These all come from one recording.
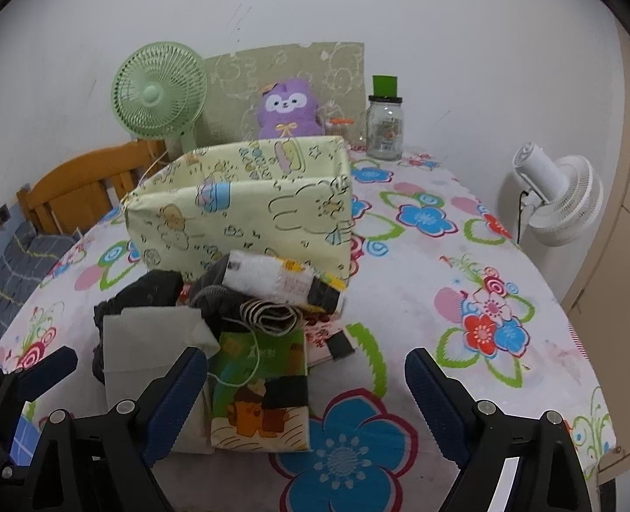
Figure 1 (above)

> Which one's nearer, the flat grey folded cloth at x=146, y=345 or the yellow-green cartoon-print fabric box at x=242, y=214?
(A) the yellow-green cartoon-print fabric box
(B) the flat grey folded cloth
B
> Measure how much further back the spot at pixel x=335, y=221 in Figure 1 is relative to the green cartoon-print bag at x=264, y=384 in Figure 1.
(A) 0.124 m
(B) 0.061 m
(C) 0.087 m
B
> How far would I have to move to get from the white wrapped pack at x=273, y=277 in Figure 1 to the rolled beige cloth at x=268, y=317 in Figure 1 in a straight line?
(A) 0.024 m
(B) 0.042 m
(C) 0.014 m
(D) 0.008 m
A
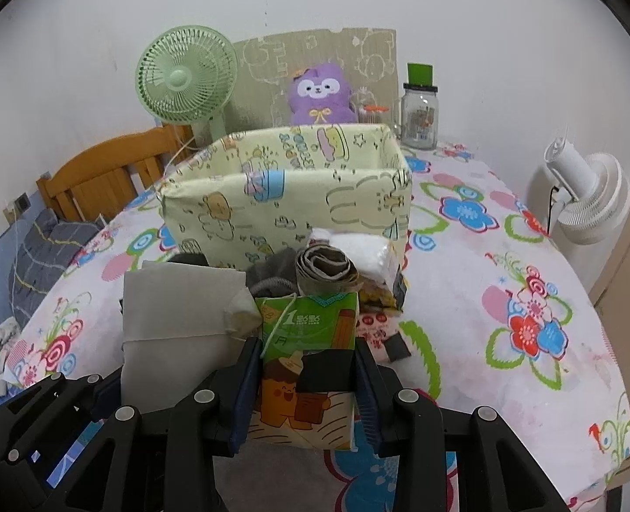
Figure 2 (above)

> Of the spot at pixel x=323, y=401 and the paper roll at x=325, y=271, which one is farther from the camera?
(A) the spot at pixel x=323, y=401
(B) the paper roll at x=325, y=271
B
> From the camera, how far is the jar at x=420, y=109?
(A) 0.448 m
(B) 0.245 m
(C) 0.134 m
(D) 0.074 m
A
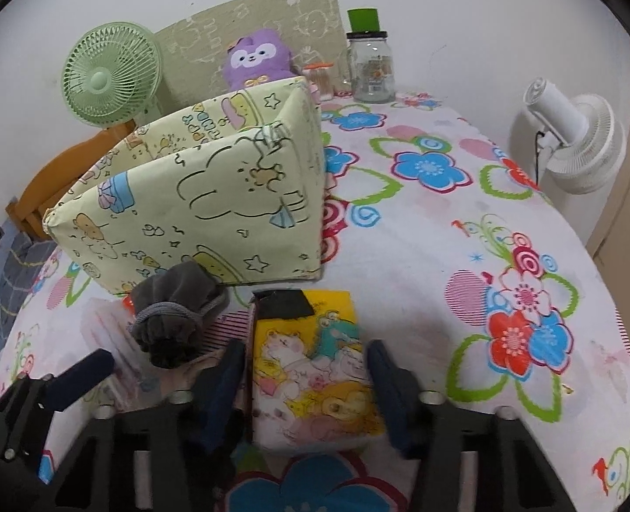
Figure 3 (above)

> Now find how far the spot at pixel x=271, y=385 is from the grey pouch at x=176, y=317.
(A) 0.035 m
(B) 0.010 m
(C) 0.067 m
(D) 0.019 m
C
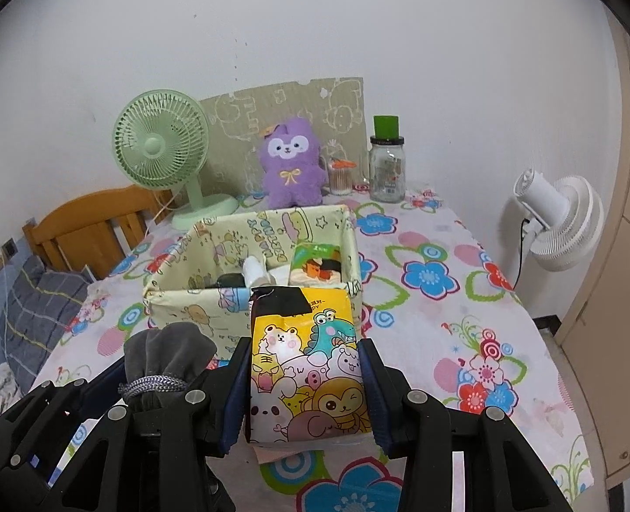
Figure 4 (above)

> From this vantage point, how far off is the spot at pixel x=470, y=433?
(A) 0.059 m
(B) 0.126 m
A
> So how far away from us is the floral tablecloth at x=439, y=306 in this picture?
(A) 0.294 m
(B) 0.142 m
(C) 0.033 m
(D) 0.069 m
A
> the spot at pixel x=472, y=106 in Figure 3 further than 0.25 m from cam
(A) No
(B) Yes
B
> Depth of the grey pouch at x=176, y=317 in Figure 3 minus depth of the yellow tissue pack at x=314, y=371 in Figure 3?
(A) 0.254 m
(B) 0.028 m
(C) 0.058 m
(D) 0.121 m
B
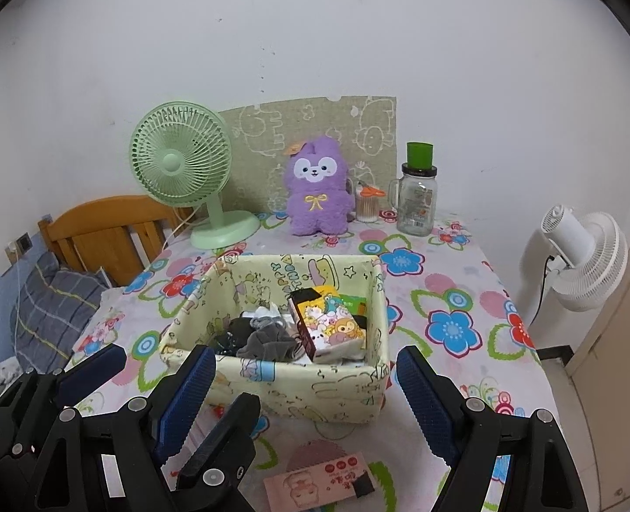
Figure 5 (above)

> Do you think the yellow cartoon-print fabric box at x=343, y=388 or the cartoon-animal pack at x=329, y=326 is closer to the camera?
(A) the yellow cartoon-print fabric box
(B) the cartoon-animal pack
A
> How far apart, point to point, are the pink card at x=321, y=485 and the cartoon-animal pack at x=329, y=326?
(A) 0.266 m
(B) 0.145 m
B
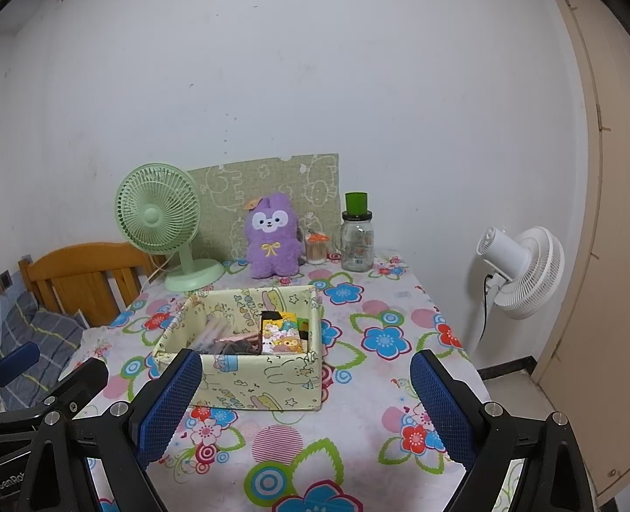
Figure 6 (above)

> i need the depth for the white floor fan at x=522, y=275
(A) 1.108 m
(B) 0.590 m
B
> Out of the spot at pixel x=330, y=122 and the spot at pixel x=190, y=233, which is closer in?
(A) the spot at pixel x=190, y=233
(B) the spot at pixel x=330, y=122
A
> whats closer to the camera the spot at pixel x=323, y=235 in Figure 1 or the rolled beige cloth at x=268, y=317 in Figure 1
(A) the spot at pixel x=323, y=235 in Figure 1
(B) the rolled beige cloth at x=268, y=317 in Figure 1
B
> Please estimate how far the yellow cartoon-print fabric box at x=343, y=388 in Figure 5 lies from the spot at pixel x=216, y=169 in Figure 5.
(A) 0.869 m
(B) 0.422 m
B
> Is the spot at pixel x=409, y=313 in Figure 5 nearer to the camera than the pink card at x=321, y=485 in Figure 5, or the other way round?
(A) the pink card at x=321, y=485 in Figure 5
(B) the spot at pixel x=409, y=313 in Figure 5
A
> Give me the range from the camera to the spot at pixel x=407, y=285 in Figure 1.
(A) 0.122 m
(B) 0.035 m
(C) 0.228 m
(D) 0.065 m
C
